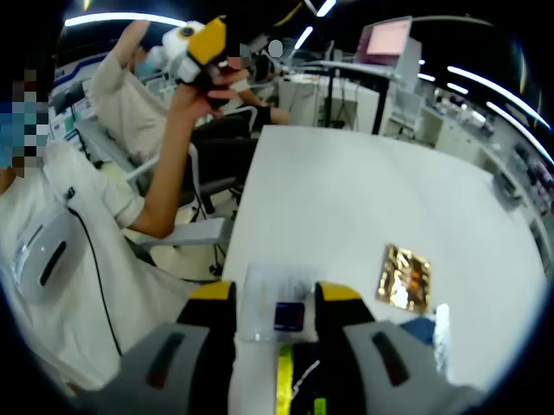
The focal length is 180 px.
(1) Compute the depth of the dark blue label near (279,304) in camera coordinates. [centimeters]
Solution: Maybe 12 cm.
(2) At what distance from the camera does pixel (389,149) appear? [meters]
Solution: I'd say 0.34 m.
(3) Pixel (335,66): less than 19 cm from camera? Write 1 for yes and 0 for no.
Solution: 0
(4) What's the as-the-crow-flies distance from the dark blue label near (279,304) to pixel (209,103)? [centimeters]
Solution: Roughly 28 cm in a straight line.
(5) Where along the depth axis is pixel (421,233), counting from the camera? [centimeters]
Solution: Around 17 cm.
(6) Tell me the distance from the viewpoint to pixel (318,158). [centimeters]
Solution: About 28 cm from the camera.
